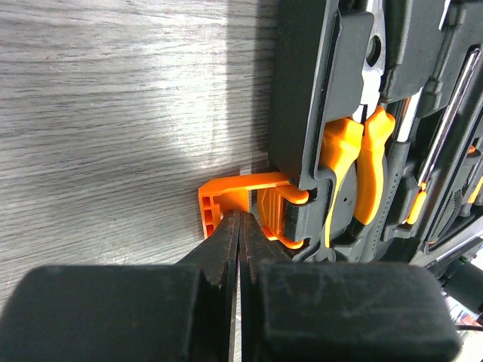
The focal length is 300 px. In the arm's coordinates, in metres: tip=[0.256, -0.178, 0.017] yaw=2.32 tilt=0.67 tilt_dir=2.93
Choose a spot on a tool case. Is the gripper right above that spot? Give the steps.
Tool case: pixel (383, 186)
Spot straight below the gripper: (230, 209)
Offset right in the picture ~ 0.094 m
Offset up in the picture ~ -0.003 m
Picture right, in the arm's axes = (cos(yaw), sin(yaw)) = (cos(2.32), sin(2.32)) = (-0.681, 0.732)
Picture up, in the arm's axes = (-sin(yaw), cos(yaw)) = (-0.732, -0.681)
Move = offset right * picture right + offset up * picture up = 0.094 * (-0.681, 0.732) + (-0.003) * (-0.732, -0.681) = (-0.062, 0.071) m
Target = tip + move = (0.256, -0.178) + (-0.062, 0.071) = (0.194, -0.107) m
Distance to move = sqrt((-0.062)**2 + 0.071**2) = 0.094 m
Lined up (within 0.02 m)? 0.094 >= 0.02, so no
